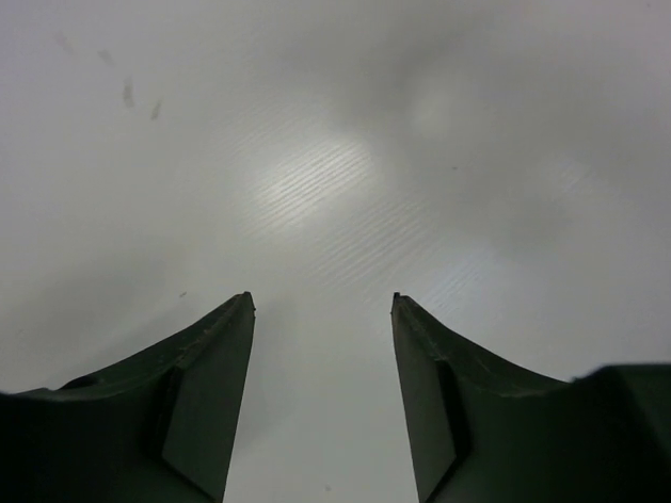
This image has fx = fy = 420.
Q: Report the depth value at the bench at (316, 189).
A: 26.7 centimetres.
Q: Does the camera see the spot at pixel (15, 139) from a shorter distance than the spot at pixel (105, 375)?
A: No.
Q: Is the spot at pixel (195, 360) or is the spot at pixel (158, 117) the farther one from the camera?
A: The spot at pixel (158, 117).
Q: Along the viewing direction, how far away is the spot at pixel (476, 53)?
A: 29.7 centimetres.
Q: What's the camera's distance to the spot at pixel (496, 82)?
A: 30.2 centimetres.
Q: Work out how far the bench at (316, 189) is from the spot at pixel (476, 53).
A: 15.6 centimetres.
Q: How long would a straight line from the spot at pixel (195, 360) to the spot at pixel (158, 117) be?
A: 19.1 centimetres.
